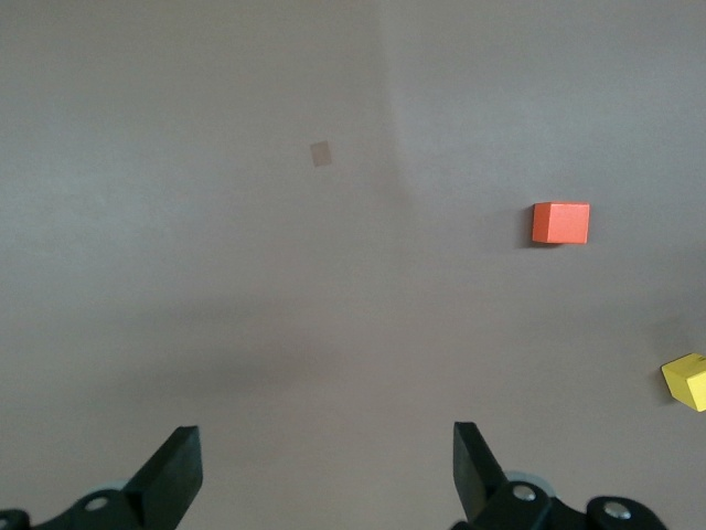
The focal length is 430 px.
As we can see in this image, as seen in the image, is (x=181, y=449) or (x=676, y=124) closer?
(x=181, y=449)

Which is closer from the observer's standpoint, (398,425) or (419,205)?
(419,205)

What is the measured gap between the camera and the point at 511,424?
592 millimetres

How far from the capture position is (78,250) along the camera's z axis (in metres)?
0.563

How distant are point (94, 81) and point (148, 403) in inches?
16.90

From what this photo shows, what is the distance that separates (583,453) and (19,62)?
90.7 cm

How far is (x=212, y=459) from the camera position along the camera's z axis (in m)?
0.599

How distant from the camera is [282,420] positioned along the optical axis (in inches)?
23.28

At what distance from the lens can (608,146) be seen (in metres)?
0.544

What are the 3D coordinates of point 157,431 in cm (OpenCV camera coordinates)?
(-27.9, 22.5, 59.4)

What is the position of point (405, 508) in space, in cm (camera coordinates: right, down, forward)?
(7.0, 34.1, 60.8)

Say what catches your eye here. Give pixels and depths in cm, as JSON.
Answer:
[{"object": "orange cube", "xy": [562, 221], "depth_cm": 51.2}, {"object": "yellow cube", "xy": [686, 381], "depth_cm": 54.4}]

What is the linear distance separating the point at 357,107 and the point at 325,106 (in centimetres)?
4.0

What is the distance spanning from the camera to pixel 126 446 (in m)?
0.597

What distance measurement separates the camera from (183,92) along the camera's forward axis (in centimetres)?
53.7

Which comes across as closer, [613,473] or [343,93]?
[343,93]

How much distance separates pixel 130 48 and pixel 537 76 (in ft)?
1.679

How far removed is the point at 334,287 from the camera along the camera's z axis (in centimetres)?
56.8
